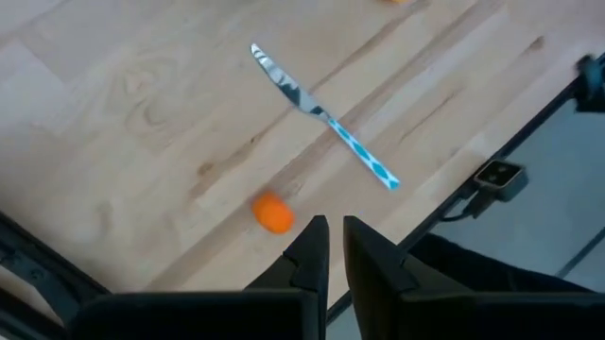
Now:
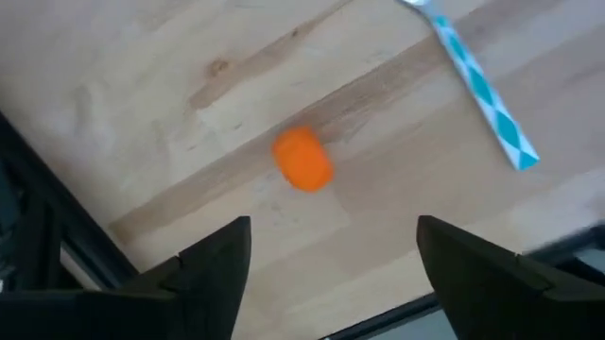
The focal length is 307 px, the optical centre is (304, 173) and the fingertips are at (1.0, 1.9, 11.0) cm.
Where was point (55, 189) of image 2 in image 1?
[89, 285]
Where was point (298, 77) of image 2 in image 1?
[259, 165]
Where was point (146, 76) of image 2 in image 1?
[154, 184]
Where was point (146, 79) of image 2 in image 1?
[153, 186]
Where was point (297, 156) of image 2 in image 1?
[269, 212]
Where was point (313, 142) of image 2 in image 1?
[276, 202]
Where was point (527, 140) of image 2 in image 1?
[390, 173]
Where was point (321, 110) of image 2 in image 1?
[276, 181]
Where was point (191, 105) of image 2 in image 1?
[191, 195]
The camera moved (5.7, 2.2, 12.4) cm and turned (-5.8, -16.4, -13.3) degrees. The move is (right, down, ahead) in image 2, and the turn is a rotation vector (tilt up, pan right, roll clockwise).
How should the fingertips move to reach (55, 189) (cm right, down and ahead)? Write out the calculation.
Same point in image 1: (89, 285)
Lens distortion: small
Without the rotation = (89, 285) rotated by (5.8, 16.4, 13.3) degrees = (191, 204)
Disparity in x = 191 - 55 = 136 px
Pixels from centre = 191 - 304 = -113 px
Depth = (focal length * move right - pixels from centre * move ahead) / disparity = (307 * 5.7 - (-113) * 12.4) / 136 = (1749.9 - (-1401.2)) / 136 = 3151.1 / 136 = 23.2 cm
Right of the camera ≈ -19.1 cm
Down from the camera ≈ 1.2 cm
From the fingertips = (right, down, depth) - fingertips = (-19.1, 1.2, 23.2) - (1.0, 1.9, 11.0) = (-20.1, -0.7, 12.2) cm
Between the fingers? no
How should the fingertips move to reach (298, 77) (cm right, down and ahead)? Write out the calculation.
Same point in image 1: (259, 165)
Lens distortion: small
Without the rotation = (259, 165) rotated by (5.8, 16.4, 13.3) degrees = (354, 134)
Disparity in y = 134 - 77 = 57 px
Pixels from centre = 134 - 173 = -39 px
Depth = (focal length * move down - pixels from centre * move ahead) / disparity = (307 * 2.2 - (-39) * 12.4) / 57 = (675.4 - (-483.6)) / 57 = 1159 / 57 = 20.3 cm
Right of the camera = (x - centre x) * depth / focal length = (298 - 304) * 20.3 / 307 = -0.4 cm
Down from the camera = (y - centre y) * depth / focal length = (77 - 173) * 20.3 / 307 = -6.3 cm
From the fingertips = (right, down, depth) - fingertips = (-0.4, -6.3, 20.3) - (1.0, 1.9, 11.0) = (-1.4, -8.2, 9.3) cm
Between the fingers? no
